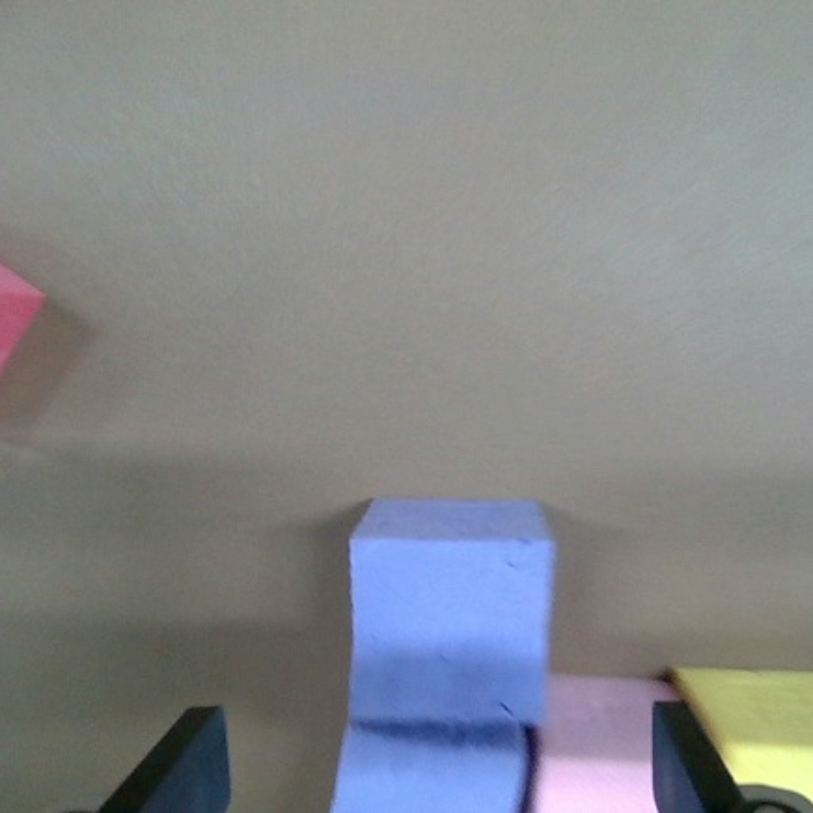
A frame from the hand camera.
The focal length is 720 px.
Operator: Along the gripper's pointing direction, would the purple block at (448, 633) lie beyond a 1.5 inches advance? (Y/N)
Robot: Y
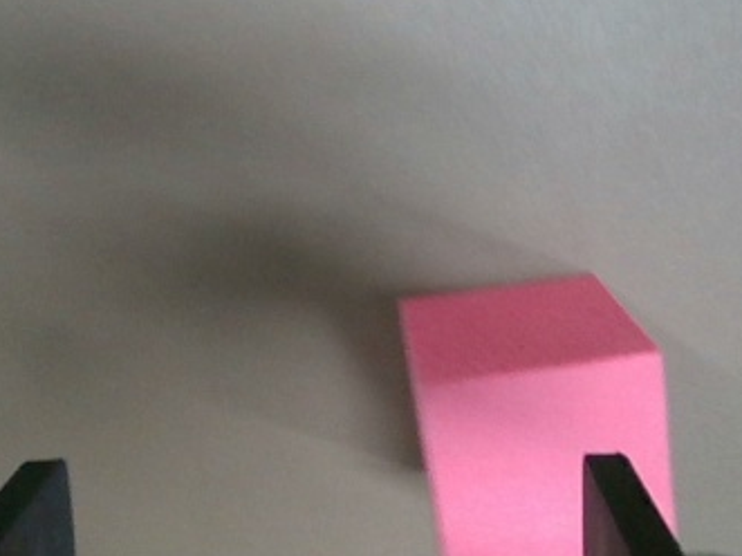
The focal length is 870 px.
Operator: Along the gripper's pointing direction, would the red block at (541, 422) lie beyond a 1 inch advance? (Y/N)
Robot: Y
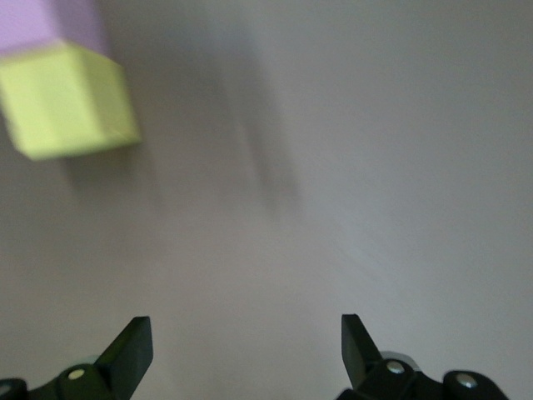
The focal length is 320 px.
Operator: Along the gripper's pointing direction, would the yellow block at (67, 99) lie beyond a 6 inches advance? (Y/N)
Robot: N
